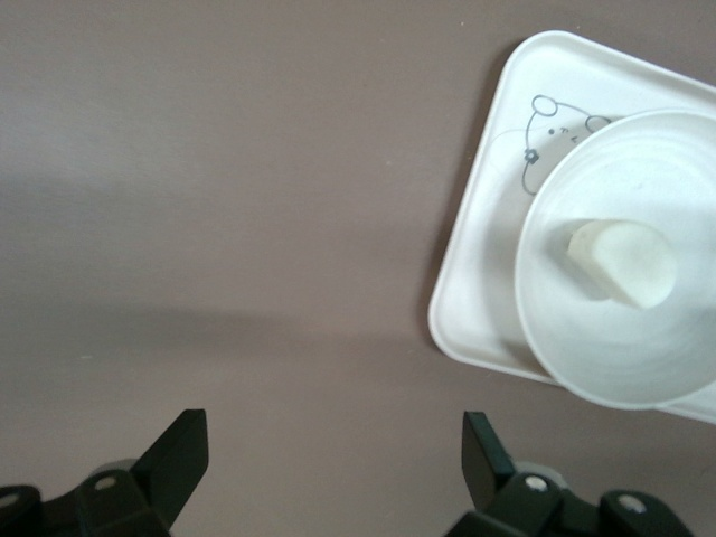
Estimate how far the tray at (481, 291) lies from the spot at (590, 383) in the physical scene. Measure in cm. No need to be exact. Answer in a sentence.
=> The distance is about 11 cm.
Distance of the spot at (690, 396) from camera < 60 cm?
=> Yes.
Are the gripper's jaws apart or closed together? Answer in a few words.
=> Apart
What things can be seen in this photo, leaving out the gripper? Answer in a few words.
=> A white tray, a round white dish and a pale chunk
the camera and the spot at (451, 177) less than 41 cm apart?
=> Yes.
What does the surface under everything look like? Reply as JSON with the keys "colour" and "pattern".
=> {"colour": "greyish brown", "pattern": "plain"}
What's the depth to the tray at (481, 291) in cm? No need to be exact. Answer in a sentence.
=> It's roughly 30 cm from the lens.
